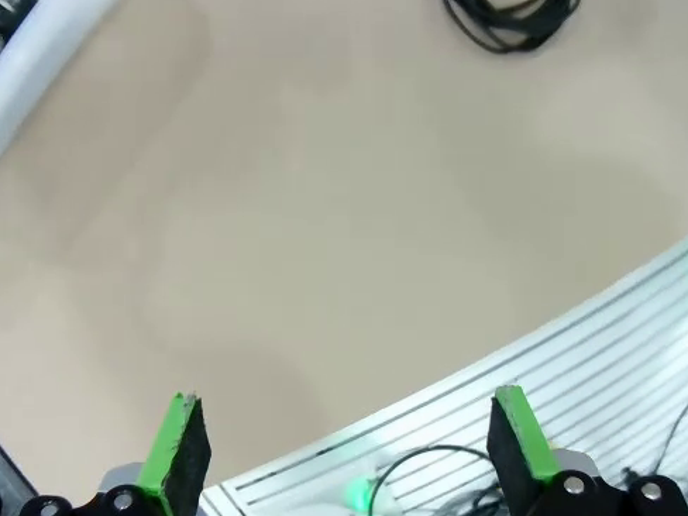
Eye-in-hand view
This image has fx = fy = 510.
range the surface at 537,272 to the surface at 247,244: 25.2cm
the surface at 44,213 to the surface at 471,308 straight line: 37.6cm
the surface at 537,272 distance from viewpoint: 43.2cm
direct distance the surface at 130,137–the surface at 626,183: 43.5cm
